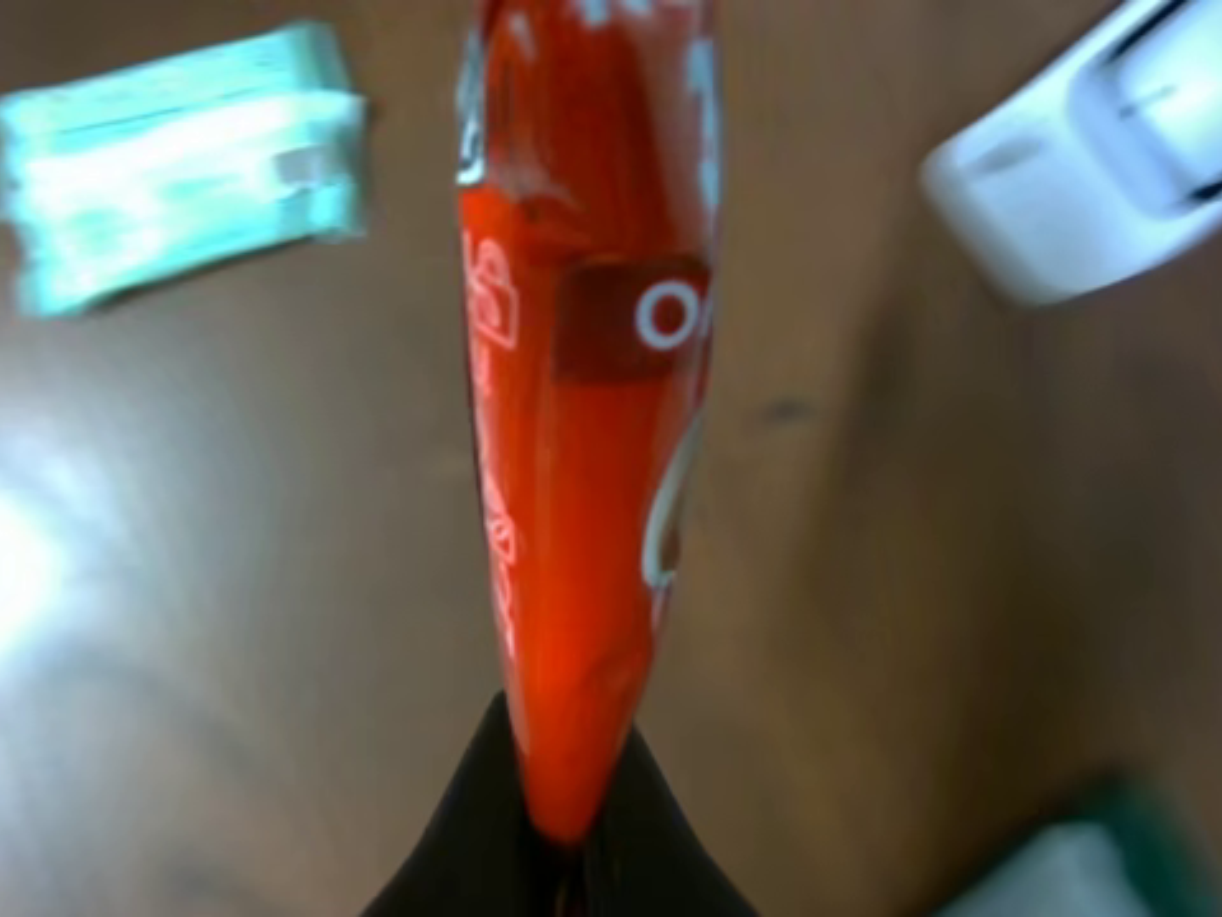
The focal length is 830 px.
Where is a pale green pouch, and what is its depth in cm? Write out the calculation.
Pixel: (179, 161)
Edge pixels: (156, 62), (205, 262)
Span in the image = √((205 − 156)² + (262 − 62)²) = 206 px
Actual span ≈ 7.6 cm
Distance = focal length × actual span / span in the image = 830 × 7.6 / 206 = 30.6 cm
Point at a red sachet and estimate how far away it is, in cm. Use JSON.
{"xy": [558, 436], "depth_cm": 6.1}
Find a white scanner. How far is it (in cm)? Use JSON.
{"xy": [1197, 98], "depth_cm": 31.1}
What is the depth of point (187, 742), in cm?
32.2
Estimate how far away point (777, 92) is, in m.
0.36
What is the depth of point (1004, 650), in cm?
38.1
